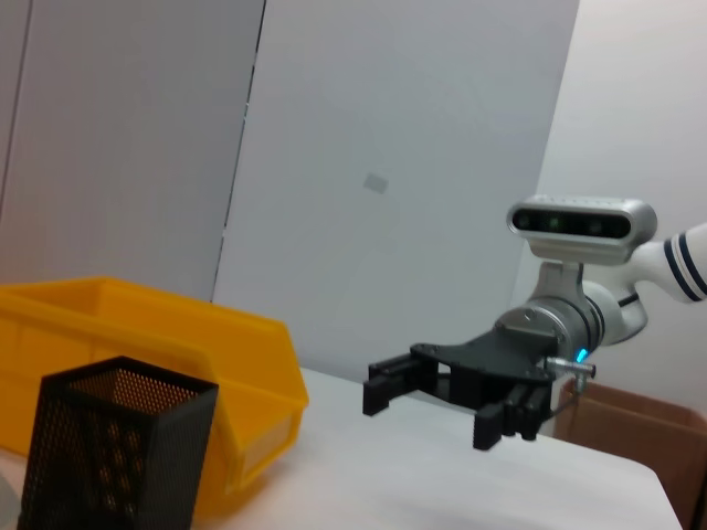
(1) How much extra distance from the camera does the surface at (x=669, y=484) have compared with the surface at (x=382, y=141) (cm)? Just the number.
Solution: 155.5
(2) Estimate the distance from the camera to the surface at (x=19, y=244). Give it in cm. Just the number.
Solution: 59.0
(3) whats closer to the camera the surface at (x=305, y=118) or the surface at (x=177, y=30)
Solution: surface at (x=177, y=30)
